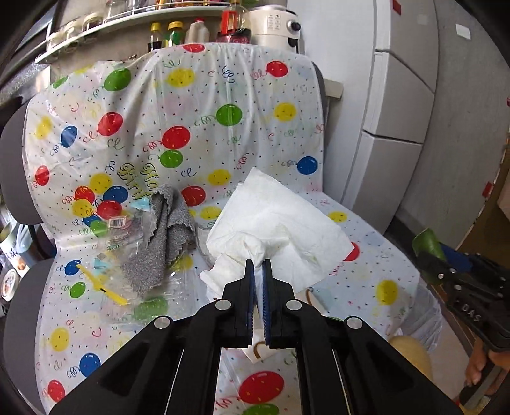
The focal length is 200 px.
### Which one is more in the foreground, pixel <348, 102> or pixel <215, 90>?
pixel <215, 90>

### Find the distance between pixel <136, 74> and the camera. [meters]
around 0.22 m

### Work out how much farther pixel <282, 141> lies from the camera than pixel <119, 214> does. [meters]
around 0.09 m

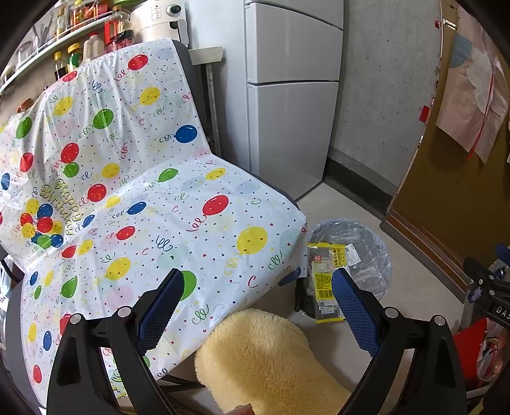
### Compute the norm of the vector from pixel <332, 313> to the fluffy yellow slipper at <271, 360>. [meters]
around 0.25 m

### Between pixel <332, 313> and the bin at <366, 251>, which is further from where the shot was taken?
the bin at <366, 251>

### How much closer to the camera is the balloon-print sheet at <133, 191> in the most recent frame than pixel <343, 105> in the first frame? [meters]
0.11 m

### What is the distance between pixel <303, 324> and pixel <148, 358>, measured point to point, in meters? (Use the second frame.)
around 0.56 m

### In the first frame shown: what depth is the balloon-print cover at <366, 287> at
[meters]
around 0.25 m

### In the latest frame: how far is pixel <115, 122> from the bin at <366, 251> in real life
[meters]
around 0.71 m

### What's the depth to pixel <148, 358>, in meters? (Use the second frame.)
around 0.17 m

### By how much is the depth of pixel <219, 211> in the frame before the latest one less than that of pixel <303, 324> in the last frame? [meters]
0.20 m

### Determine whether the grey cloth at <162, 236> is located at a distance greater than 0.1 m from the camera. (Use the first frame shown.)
yep

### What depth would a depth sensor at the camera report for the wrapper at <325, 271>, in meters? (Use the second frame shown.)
around 0.44 m

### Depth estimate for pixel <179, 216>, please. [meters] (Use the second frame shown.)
around 0.33 m

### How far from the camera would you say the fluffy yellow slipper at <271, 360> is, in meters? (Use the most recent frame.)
around 0.17 m

